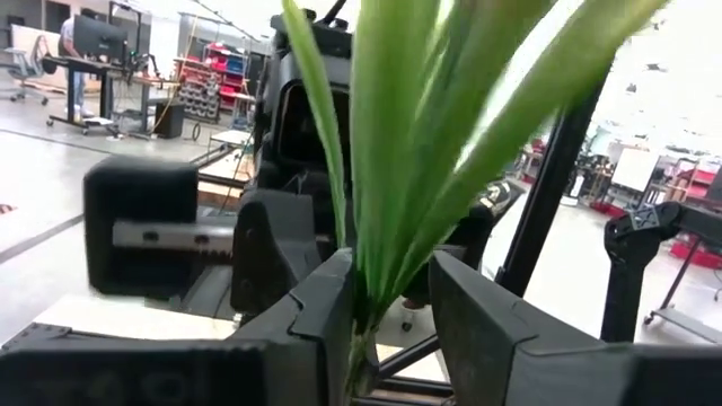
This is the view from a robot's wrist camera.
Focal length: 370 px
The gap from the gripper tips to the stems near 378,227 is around 2.6 cm.
